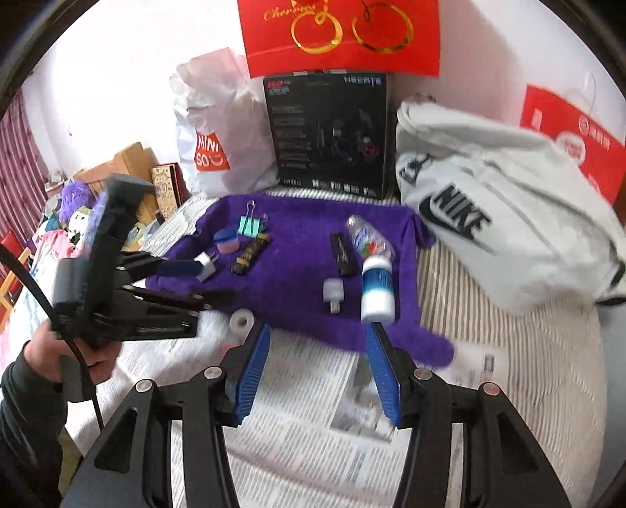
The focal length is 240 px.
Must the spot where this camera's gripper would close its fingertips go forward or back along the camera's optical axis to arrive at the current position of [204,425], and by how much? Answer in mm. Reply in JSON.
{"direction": "back", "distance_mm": 78}

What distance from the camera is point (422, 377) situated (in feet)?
0.237

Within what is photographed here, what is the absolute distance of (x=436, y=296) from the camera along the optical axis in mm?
276

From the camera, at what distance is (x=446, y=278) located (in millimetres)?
291

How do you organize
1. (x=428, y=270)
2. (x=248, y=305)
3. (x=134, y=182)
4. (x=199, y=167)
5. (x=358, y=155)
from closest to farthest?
(x=134, y=182) → (x=248, y=305) → (x=428, y=270) → (x=358, y=155) → (x=199, y=167)

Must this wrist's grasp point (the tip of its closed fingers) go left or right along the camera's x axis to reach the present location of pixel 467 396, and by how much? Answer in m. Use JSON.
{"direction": "right", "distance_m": 0.052}

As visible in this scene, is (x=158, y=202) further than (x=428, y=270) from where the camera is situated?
Yes

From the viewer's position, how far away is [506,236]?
20.6cm

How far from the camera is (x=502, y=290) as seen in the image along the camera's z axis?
229mm

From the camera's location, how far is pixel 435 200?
0.979ft

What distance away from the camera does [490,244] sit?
0.748 ft

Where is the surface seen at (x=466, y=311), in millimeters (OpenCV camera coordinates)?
(184, 57, 254)

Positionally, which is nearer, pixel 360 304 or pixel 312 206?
pixel 360 304

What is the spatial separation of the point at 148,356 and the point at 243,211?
0.288m

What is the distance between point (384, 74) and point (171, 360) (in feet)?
1.561

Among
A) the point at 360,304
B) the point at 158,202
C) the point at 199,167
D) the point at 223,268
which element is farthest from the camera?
the point at 158,202

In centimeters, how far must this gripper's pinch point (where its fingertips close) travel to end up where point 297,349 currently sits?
13.2

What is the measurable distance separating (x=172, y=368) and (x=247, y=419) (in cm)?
11.6

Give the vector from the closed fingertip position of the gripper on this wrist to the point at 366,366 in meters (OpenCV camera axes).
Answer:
(0.048, 0.066, 0.097)

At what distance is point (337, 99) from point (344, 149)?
0.089 m

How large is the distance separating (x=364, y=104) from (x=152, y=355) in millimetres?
463

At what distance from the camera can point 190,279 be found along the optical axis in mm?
312

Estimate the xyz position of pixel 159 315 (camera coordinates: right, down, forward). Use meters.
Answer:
(-0.111, 0.035, 0.139)

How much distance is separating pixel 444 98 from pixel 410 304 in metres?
0.363

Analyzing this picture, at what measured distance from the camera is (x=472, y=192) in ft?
0.802

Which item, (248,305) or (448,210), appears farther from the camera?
(448,210)

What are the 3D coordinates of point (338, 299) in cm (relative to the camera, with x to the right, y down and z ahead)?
(2.2, 3.8, 26.5)
